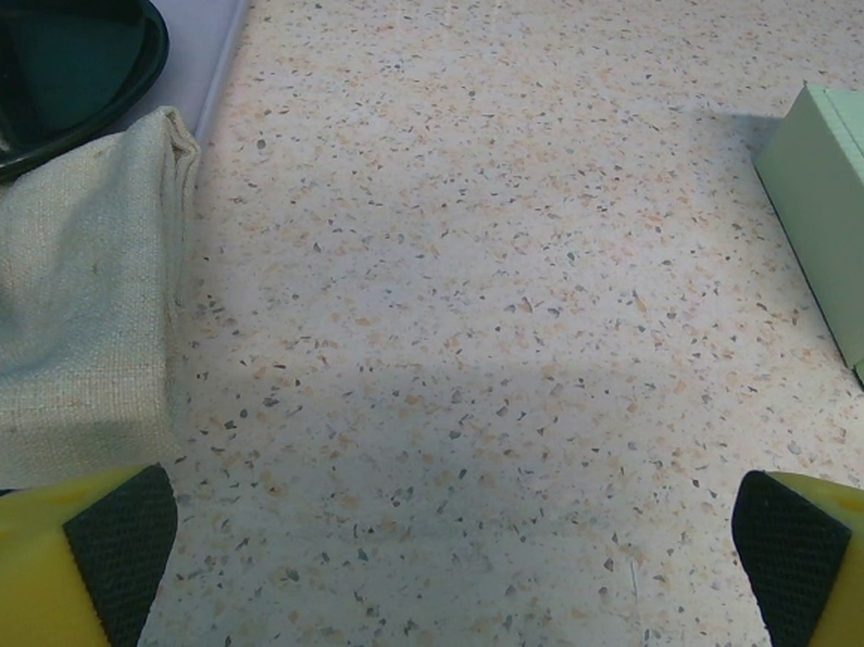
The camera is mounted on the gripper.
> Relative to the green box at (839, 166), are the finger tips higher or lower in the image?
lower
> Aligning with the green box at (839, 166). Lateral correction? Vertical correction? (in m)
0.133 m right and 0.020 m up
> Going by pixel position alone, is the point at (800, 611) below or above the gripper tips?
below
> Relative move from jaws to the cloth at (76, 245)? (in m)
0.101 m left, 0.013 m up and 0.073 m forward
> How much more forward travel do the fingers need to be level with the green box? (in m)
0.133 m
